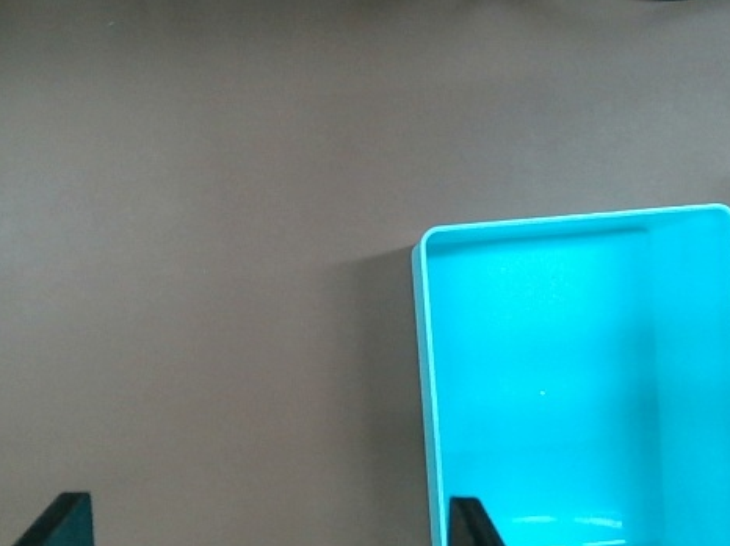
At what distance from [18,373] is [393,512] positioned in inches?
14.58

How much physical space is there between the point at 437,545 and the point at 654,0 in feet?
1.714

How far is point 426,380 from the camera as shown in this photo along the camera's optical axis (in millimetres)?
493

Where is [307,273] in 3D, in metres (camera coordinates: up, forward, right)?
(0.000, 0.552, -0.053)

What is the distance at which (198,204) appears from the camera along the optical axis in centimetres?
54.3

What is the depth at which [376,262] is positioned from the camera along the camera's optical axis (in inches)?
21.95

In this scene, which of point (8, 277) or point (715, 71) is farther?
point (715, 71)

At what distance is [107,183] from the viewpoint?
535mm

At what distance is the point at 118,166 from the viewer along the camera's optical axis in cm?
53.6

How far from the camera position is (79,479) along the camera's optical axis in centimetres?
53.4

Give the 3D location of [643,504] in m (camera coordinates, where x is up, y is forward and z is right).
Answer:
(-0.216, 0.577, 0.258)

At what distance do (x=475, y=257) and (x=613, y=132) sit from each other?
0.560 ft

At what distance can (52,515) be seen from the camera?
0.421 ft

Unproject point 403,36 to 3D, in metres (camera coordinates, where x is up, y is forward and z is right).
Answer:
(0.214, 0.559, 0.034)

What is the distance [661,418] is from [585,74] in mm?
324

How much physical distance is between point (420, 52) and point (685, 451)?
0.424 metres

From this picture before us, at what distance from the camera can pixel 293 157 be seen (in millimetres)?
550

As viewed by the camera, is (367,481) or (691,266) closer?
(691,266)

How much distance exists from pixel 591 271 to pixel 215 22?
411 millimetres

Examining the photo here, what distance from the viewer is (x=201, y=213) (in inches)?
21.38
